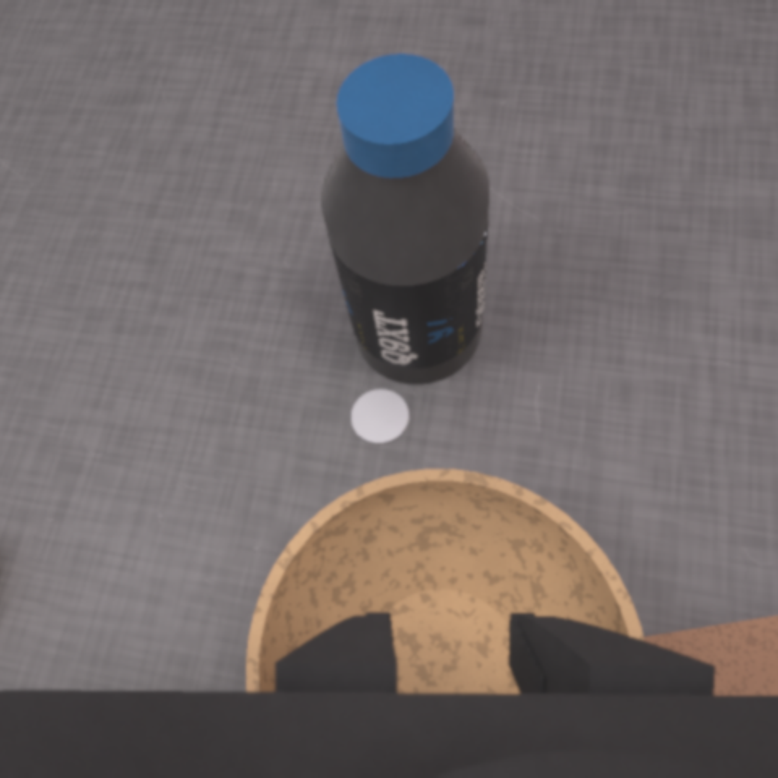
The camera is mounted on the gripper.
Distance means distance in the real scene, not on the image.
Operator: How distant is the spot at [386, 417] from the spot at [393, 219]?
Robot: 9.9 cm
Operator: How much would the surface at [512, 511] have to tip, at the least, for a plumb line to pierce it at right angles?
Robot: 73°
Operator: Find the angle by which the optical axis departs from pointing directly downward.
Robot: 24°
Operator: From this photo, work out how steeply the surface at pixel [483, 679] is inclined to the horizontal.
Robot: 0°
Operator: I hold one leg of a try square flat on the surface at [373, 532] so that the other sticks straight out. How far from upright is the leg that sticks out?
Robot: 61°
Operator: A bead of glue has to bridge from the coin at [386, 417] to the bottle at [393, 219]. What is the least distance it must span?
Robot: 0.5 cm
